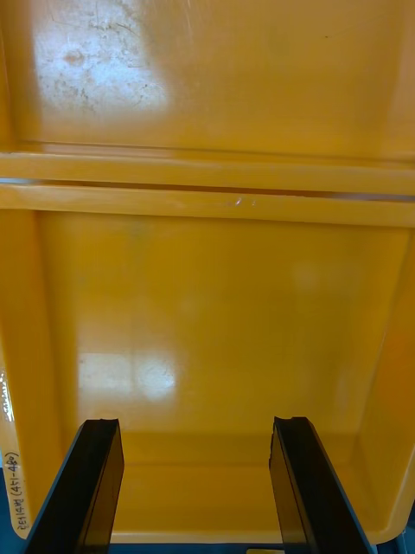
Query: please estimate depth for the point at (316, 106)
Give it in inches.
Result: 9.5 inches.
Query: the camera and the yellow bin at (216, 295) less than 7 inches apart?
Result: No.
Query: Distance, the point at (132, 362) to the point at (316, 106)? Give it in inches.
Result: About 10.1 inches.
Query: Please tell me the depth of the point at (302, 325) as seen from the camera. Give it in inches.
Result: Around 11.8 inches.
